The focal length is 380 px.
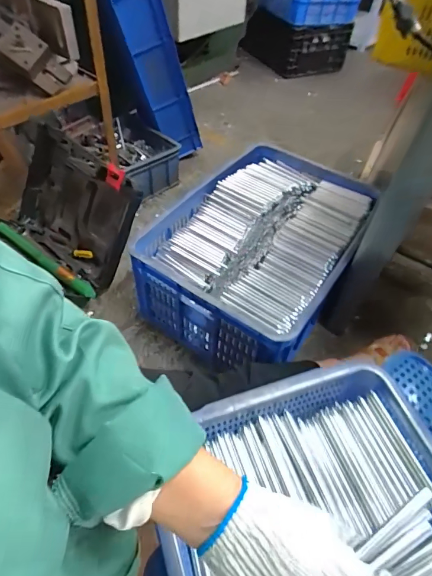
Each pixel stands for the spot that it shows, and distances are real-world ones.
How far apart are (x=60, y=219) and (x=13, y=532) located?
948 mm

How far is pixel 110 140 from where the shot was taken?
1102 millimetres

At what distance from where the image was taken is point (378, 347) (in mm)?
871

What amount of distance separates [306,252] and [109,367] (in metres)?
0.70

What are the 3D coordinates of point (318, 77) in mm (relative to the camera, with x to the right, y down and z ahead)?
(584, -1206, 2165)

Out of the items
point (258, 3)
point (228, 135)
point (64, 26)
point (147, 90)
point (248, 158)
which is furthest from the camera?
point (258, 3)

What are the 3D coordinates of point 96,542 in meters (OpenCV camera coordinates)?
(-0.099, 0.212, 0.315)

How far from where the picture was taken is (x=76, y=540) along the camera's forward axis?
306mm

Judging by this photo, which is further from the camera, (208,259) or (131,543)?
(208,259)

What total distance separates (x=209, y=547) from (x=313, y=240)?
2.518 feet

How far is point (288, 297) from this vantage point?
84.7 cm

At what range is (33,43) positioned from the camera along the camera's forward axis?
796 millimetres

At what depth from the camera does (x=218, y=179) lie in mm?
1009

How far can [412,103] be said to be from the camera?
4.006ft

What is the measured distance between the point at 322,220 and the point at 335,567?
0.81 meters

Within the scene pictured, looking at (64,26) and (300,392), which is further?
(64,26)

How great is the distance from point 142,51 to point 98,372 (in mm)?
1178

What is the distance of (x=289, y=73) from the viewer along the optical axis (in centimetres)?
210.8

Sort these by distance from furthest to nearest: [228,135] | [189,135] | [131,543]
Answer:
[228,135] > [189,135] > [131,543]

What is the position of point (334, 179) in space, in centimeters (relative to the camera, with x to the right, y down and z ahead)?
(34.2, -31.3, 109.0)

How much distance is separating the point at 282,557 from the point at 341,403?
13.30 inches

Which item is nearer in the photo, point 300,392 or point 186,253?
point 300,392

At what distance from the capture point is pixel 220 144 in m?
1.53
